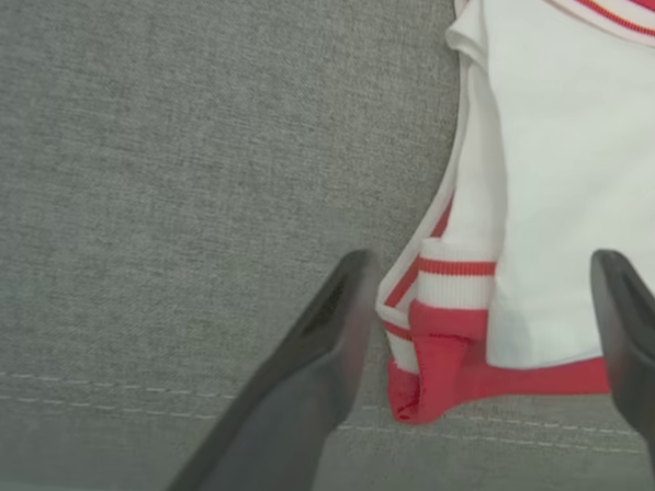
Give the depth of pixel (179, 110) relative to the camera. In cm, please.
The camera is separated from pixel (179, 110) by 16.4 cm.
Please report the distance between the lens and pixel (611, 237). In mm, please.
The distance from the camera to pixel (611, 237) is 133 mm.
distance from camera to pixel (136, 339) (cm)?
The distance from the camera to pixel (136, 339) is 16.3 cm.
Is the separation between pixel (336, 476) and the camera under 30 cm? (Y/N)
Y
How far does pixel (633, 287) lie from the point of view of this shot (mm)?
Pixel (633, 287) is at a depth of 81 mm.
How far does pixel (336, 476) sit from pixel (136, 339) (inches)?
The 3D distance between pixel (136, 339) and pixel (336, 476) comes to 2.7 in.
